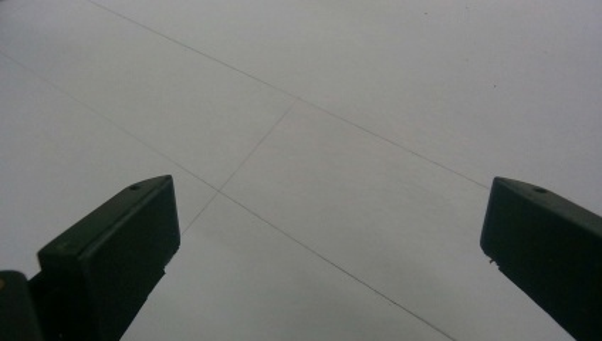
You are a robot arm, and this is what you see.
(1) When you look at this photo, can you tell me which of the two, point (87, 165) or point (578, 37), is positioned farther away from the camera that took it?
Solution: point (578, 37)
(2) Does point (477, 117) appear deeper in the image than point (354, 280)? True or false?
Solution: true
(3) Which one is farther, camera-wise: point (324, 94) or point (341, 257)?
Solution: point (324, 94)
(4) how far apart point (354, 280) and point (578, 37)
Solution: 28.2cm
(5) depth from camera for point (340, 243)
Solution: 18.1cm
